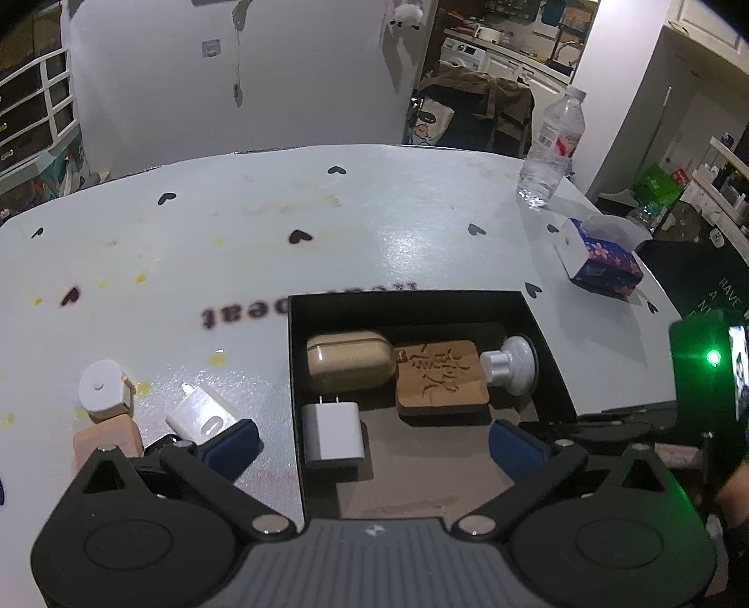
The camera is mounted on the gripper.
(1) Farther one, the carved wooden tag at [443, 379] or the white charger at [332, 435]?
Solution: The carved wooden tag
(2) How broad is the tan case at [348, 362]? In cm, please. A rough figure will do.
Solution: ~4 cm
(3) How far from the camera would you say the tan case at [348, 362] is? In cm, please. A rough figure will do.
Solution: ~25 cm
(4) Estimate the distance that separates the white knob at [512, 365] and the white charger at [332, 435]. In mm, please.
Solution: ~152 mm
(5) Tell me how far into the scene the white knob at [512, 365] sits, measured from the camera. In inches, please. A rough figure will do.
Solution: ~11 in
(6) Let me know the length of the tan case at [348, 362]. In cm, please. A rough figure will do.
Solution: ~7 cm
